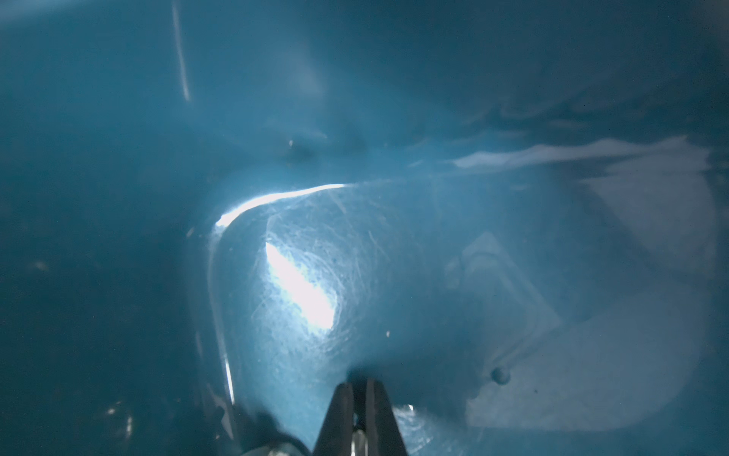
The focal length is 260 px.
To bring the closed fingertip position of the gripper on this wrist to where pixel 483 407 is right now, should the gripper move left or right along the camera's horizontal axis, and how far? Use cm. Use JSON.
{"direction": "right", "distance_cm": 3.6}

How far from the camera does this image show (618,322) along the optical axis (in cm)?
8.0

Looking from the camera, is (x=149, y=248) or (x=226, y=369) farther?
(x=226, y=369)

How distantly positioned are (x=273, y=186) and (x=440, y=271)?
0.200ft

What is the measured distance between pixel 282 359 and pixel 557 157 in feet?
0.366

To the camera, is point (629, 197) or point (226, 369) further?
point (226, 369)

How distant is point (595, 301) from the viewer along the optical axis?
0.080 m

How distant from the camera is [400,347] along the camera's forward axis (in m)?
0.088

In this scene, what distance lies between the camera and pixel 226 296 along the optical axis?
97 mm

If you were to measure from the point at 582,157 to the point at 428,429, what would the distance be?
0.313ft

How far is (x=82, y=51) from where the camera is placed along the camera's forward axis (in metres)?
0.042

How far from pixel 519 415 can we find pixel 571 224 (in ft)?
0.198

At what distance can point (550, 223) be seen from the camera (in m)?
0.078

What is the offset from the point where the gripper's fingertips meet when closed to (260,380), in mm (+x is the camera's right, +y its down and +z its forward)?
(-45, 3, 7)

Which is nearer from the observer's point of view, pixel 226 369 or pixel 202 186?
pixel 202 186

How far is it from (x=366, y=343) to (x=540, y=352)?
0.057m

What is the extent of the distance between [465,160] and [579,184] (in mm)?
34

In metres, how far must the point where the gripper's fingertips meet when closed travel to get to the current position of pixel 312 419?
0.028

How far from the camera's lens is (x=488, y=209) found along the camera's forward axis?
0.078 m

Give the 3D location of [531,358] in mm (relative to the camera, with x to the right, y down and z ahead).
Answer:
(55, 36, 81)

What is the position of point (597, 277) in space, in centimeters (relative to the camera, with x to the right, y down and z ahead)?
(7.4, 1.2, 7.9)

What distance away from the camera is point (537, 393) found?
84 mm

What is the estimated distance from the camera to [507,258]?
0.258 feet

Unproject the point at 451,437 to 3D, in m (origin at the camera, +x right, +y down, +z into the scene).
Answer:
(0.032, 0.065, 0.089)
